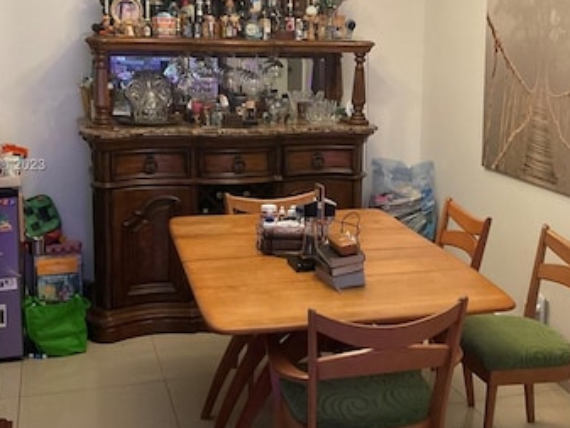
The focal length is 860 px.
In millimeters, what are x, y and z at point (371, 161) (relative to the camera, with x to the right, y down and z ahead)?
(500, -303, 4942)

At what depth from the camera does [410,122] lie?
16.3ft

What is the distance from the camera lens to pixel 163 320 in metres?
4.35

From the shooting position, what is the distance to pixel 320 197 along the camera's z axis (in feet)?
9.93

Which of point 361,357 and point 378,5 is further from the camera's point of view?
point 378,5

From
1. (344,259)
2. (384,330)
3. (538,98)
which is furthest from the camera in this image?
(538,98)

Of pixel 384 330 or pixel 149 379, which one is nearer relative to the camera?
pixel 384 330

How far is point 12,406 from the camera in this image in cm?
363

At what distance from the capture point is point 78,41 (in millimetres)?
4475

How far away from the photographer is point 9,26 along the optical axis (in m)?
4.38

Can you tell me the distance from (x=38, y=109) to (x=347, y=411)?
2698 millimetres

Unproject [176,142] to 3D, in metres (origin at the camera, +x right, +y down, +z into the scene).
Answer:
(-0.52, -0.34, 4.20)

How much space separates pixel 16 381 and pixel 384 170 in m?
2.21

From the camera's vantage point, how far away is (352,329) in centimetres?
224

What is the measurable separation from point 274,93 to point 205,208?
0.74 m

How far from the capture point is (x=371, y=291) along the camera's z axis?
105 inches

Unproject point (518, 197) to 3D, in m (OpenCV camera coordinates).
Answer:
(1.10, -0.08, 3.97)

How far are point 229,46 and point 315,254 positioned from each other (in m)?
1.75

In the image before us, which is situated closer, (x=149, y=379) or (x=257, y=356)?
(x=257, y=356)

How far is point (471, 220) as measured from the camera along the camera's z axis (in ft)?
11.2

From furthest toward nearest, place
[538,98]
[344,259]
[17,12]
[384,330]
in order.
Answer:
[17,12]
[538,98]
[344,259]
[384,330]

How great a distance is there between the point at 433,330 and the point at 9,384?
87.8 inches

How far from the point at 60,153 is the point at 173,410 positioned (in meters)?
1.65
